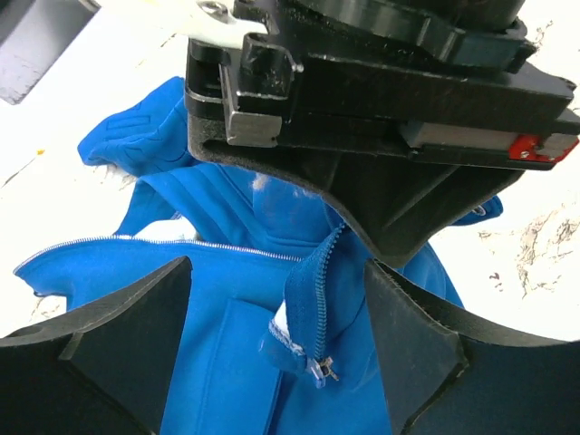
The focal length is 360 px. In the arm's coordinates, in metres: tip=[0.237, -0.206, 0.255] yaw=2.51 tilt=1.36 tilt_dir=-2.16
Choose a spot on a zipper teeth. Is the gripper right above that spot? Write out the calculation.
Zipper teeth: at (196, 242)
Spot straight below the gripper: (276, 266)
Offset right in the image: about -0.114 m
Offset up in the image: about 0.084 m
Image right, in the arm's axes = (cos(yaw), sin(yaw)) = (cos(2.51), sin(2.51)) = (-0.807, 0.590)
Image up, in the arm's axes = (-sin(yaw), cos(yaw)) = (-0.590, -0.807)
Move = offset right * image right + offset up * image up = -0.114 * (-0.807, 0.590) + 0.084 * (-0.590, -0.807) = (0.042, -0.135) m
Goal = tip + move = (0.237, -0.206) + (0.042, -0.135) = (0.279, -0.341) m
Distance to move = sqrt(0.042^2 + (-0.135)^2) = 0.141 m
Lined up (within 0.02 m)? 0.141 >= 0.02, so no
